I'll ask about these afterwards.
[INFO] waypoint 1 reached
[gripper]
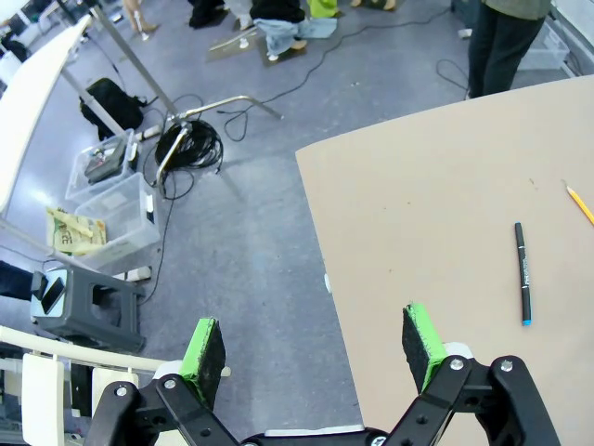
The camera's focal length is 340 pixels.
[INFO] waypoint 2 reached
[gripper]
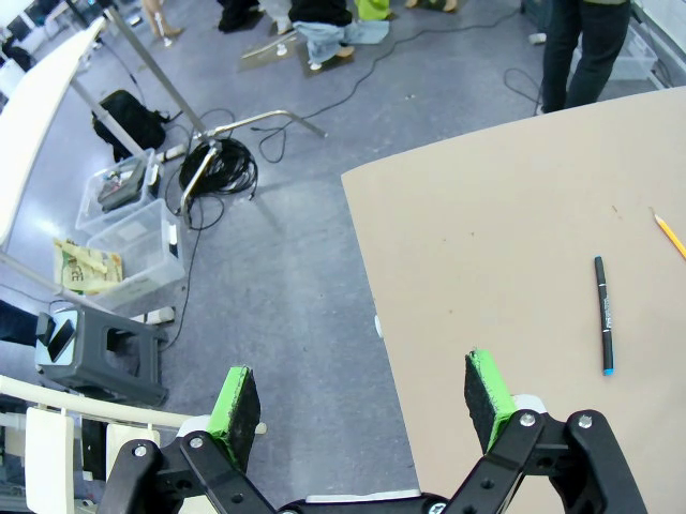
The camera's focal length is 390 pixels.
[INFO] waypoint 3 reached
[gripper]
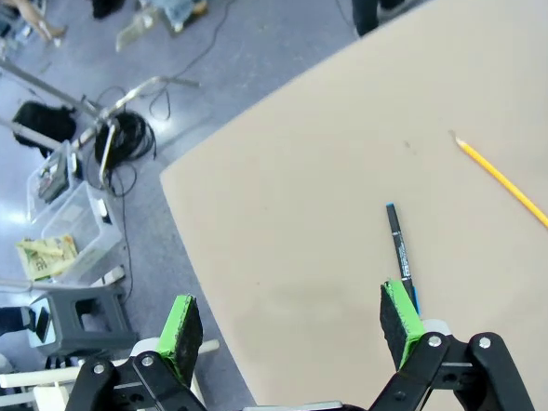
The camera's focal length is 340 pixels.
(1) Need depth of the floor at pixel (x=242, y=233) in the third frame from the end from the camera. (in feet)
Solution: I'd say 5.0 feet.
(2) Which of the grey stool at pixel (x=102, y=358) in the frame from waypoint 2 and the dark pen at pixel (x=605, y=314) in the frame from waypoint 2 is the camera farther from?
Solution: The grey stool is more distant.
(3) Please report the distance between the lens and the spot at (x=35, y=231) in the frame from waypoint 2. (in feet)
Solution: Estimated at 7.2 feet.
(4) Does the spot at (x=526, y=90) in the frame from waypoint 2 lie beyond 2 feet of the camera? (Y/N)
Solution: Y
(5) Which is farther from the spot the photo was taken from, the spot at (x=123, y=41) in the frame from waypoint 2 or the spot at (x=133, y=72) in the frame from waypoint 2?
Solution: It's the spot at (x=123, y=41) in the frame from waypoint 2.
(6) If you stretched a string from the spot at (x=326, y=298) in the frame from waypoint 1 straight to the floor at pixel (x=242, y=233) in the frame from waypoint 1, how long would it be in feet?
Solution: Approximately 1.6 feet.
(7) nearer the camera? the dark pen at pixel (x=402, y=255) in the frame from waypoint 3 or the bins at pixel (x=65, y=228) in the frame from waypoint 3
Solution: Looks like the dark pen.
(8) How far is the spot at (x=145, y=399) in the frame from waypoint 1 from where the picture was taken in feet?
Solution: 0.3 feet.
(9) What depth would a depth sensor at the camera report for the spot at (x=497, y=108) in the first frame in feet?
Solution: 1.5 feet from the camera.
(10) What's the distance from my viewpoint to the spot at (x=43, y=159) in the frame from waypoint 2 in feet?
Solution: About 8.6 feet.
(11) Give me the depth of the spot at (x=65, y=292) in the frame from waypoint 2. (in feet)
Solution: 4.0 feet from the camera.
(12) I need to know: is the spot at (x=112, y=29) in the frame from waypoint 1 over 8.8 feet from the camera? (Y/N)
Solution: N
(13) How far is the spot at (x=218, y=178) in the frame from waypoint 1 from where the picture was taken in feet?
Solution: I'd say 5.5 feet.
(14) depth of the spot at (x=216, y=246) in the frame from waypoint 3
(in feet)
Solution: 1.4 feet.
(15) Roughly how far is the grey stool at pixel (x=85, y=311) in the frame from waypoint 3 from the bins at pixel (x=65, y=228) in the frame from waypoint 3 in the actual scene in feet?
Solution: They're about 1.8 feet apart.
